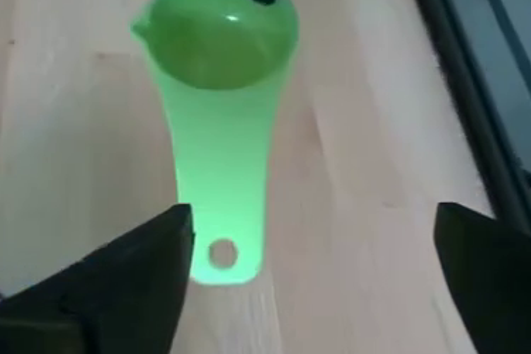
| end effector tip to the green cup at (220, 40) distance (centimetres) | 12 |
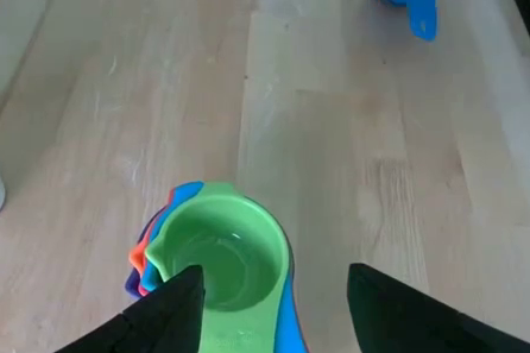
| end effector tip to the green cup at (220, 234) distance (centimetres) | 11 |
